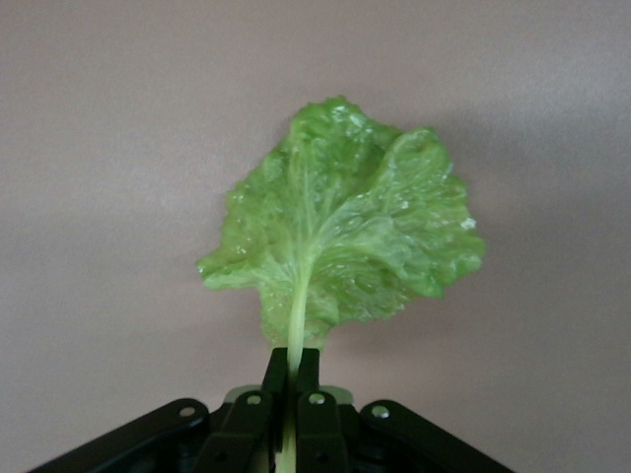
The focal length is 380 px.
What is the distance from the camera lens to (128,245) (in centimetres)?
21.6

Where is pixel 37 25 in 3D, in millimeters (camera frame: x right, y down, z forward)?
(-145, -111, 196)

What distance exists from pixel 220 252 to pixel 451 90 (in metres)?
0.14

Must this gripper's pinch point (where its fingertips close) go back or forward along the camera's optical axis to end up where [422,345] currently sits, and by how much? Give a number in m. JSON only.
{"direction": "forward", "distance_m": 0.055}

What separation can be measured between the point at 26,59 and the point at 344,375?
245 millimetres

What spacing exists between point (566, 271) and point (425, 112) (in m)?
0.12

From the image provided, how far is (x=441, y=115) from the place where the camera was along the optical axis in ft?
0.64

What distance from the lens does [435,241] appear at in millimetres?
171

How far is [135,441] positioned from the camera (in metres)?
0.10

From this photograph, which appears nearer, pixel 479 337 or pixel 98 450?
pixel 98 450

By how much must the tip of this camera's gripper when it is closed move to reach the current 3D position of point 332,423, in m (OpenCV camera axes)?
(0.014, -0.012, -0.060)

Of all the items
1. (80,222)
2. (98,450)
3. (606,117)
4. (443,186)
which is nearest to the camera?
(98,450)

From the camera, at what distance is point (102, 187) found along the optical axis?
0.21 m

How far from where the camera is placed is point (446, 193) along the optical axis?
17.2 cm

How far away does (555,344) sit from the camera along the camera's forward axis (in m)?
0.22

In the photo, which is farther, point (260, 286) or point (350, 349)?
point (350, 349)

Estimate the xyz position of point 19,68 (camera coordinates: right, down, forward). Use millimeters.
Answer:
(-158, -91, 200)

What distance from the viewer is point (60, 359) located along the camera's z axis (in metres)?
0.23

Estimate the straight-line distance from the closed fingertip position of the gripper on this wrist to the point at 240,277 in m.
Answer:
0.05

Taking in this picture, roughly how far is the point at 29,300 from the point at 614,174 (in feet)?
1.10

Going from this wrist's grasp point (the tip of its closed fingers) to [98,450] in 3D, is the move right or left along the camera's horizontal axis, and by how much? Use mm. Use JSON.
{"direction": "left", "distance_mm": 44}

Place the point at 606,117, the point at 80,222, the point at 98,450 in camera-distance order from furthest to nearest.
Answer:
1. the point at 80,222
2. the point at 606,117
3. the point at 98,450

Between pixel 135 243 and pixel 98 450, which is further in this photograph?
pixel 135 243

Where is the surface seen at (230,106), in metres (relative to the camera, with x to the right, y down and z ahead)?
(-0.046, -0.070, 0.199)

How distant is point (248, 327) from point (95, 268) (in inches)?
3.75

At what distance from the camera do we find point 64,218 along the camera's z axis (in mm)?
215

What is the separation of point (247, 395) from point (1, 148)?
202 mm
